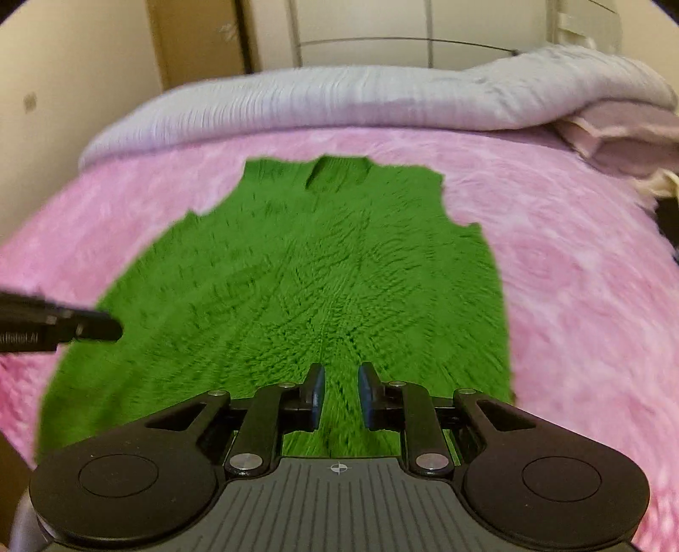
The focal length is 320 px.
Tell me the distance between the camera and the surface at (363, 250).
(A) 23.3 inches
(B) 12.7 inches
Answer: (B)
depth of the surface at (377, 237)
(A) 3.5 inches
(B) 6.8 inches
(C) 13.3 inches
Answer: (C)
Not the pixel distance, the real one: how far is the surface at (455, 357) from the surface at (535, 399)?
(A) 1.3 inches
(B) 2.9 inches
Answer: (B)
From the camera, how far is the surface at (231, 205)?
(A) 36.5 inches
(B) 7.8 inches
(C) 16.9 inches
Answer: (C)
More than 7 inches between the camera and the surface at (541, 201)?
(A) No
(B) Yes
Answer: (B)
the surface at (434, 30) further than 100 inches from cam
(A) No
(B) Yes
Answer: (A)
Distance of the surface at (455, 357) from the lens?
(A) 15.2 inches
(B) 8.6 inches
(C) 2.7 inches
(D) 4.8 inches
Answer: (B)
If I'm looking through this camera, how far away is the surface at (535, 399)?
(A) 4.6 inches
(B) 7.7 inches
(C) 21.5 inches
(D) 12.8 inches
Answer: (B)
